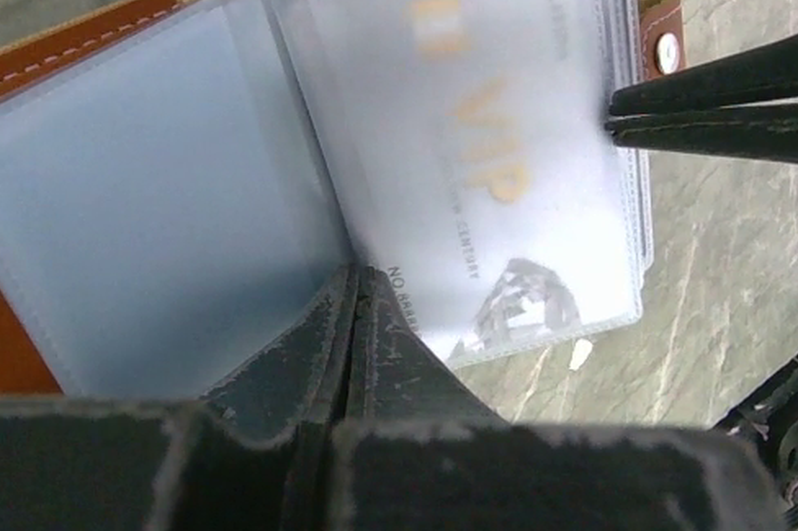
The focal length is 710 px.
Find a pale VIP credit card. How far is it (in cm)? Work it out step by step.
Pixel: (452, 75)
Endpoints: (332, 179), (602, 113)
Apparent span = sqrt((602 - 332)**2 + (179 - 113)**2) = 278 px
Real span ~ 5.3 cm
Distance from the camera = focal length * real span / apparent span = 710 * 5.3 / 278 = 13.5 cm
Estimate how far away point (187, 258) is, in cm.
12.3
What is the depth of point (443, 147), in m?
0.134
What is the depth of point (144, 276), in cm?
11.8
